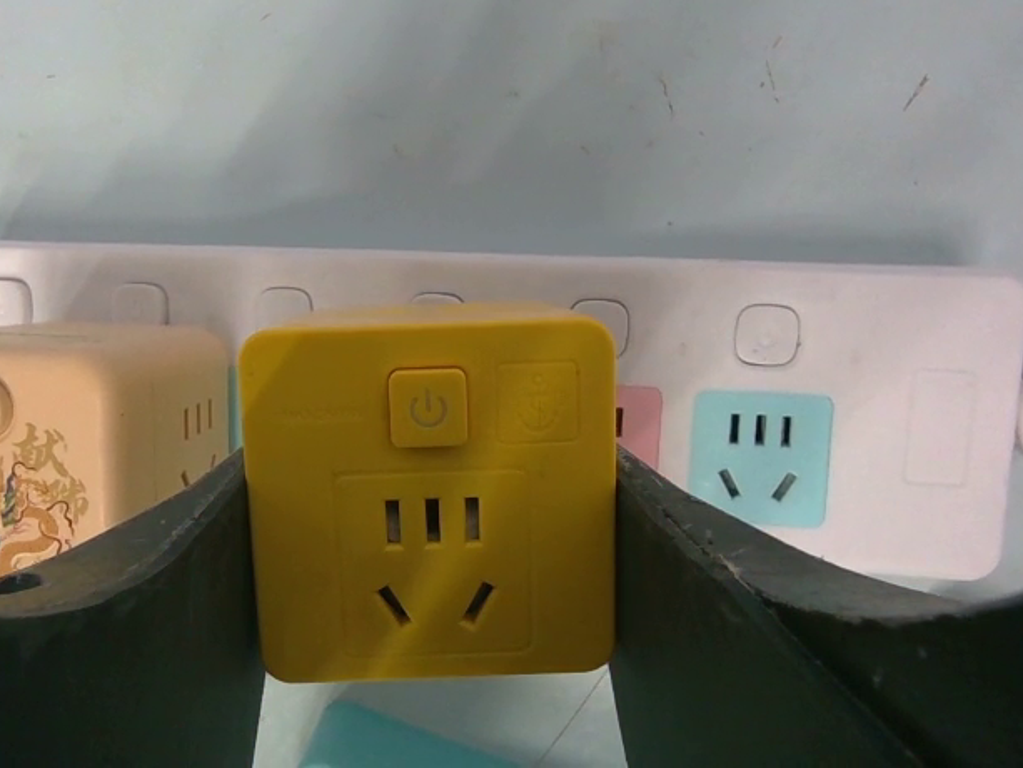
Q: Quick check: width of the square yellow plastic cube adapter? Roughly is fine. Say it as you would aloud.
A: six centimetres
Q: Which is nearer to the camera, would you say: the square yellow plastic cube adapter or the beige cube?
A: the square yellow plastic cube adapter
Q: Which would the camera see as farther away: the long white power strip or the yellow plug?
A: the long white power strip
